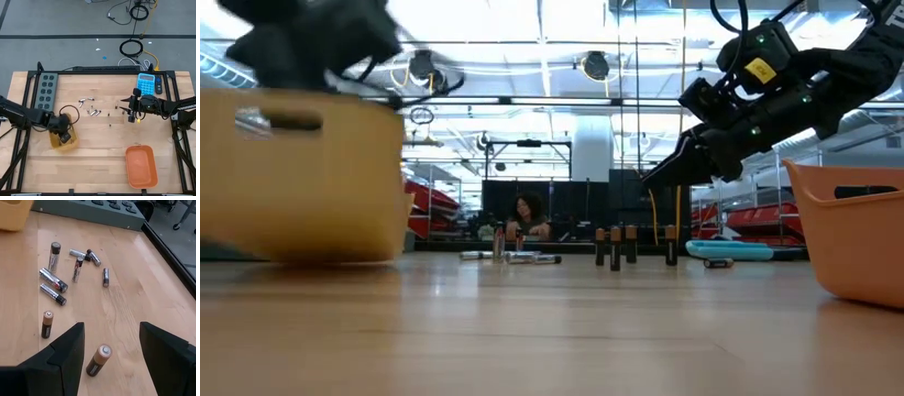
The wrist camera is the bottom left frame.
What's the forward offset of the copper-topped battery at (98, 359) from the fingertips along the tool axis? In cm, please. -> Around 4 cm.
